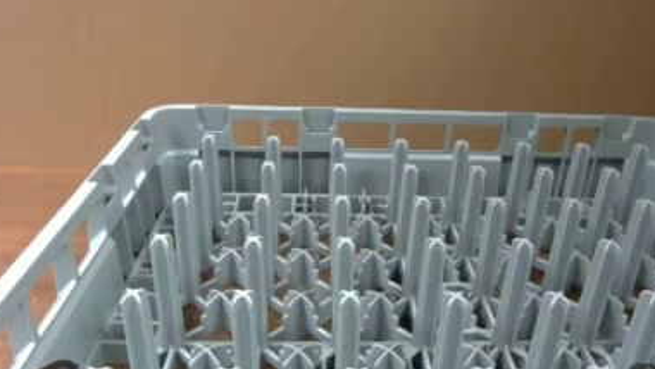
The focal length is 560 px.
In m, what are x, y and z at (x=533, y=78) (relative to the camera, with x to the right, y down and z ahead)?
(0.221, -0.113, 0.587)

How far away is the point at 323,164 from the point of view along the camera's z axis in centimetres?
52.2

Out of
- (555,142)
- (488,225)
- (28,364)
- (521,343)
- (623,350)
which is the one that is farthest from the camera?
(555,142)

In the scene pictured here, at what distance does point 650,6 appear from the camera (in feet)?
1.815

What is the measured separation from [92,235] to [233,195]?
0.171 m

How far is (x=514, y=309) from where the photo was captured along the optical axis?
0.349 meters

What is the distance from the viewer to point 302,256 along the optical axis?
0.416m

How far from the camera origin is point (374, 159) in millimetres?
516

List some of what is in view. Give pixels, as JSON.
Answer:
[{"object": "rack", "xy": [411, 290]}]

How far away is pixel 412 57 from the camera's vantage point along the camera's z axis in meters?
0.576

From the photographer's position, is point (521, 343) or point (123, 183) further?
point (123, 183)

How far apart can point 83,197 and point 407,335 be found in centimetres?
22.2

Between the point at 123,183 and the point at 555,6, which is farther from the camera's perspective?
the point at 555,6

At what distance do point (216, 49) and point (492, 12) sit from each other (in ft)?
0.923

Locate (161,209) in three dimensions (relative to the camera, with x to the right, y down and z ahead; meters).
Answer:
(-0.140, 0.021, 0.481)

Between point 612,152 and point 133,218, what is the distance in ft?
1.418

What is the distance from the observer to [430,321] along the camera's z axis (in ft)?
1.173

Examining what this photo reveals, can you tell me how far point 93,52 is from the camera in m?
0.572
